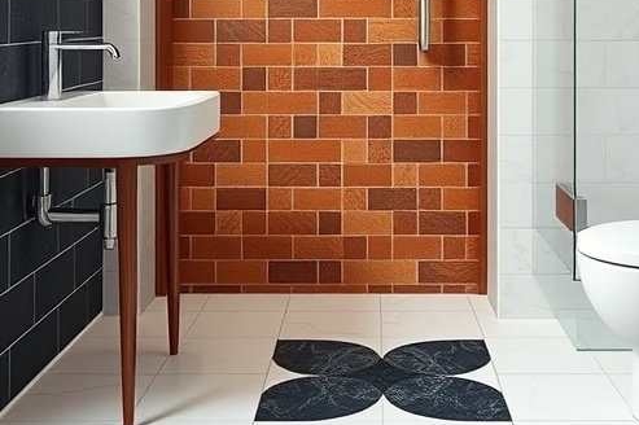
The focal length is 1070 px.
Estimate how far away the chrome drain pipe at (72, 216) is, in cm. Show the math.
Edge pixels: (105, 170), (105, 249)
Real size ≈ 20.9 cm
Size in pixels = 249 - 170 = 79 px
Depth = focal length × real size / size in pixels = 1070 × 20.9 / 79 = 283.1 cm
